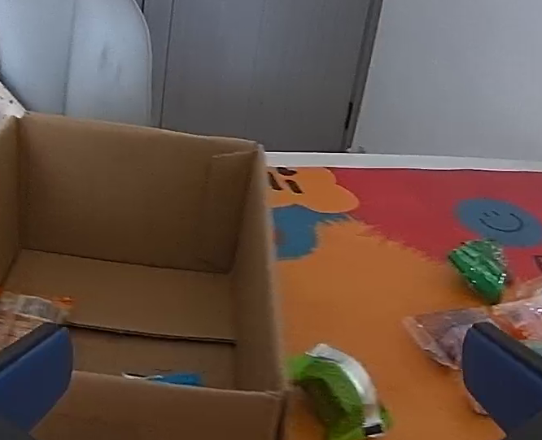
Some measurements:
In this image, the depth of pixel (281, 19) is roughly 74.8 inches.
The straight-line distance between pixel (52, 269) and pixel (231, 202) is 4.7 inches.
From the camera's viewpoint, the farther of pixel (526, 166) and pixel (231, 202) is pixel (526, 166).
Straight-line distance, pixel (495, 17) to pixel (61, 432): 56.6 inches.
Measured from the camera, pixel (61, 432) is 7.5 inches away.
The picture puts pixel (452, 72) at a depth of 61.0 inches.
